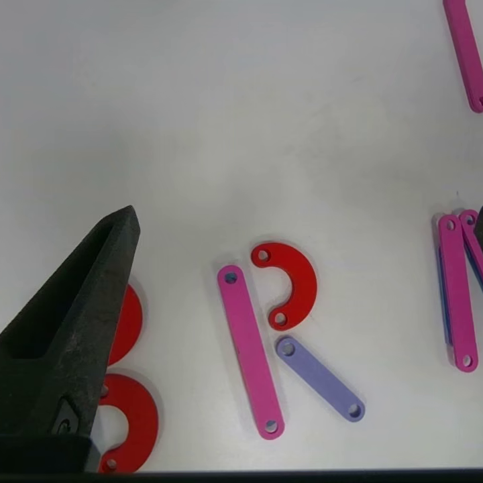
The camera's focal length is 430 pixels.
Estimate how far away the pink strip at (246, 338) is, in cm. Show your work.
True size ≈ 13.1 cm
Opposite edges: (227, 265), (273, 438)
Size in pixels = √((273 − 227)² + (438 − 265)²) = 179 px
Depth = focal length × true size / size in pixels = 430 × 13.1 / 179 = 31.5 cm
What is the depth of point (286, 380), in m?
0.332
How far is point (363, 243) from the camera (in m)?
0.359
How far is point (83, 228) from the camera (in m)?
0.319
